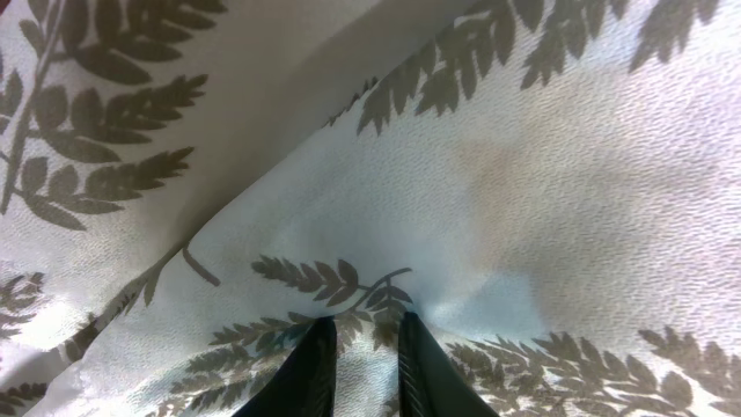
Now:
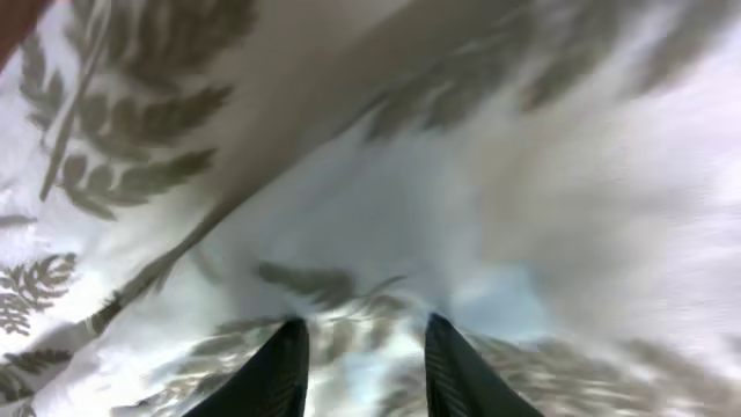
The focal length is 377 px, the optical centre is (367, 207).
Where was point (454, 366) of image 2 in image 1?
on the gripper
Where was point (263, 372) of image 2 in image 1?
on the gripper
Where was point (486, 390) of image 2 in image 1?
on the gripper
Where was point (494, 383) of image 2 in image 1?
on the gripper
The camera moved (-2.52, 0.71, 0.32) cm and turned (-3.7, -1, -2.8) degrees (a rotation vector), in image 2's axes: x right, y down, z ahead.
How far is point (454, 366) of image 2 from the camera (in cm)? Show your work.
In image 1: it moves with the camera, so can't triangulate
Depth by eye: about 6.8 cm
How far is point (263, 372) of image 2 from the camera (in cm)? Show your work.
In image 1: it moves with the camera, so can't triangulate
Depth by eye: about 6.5 cm
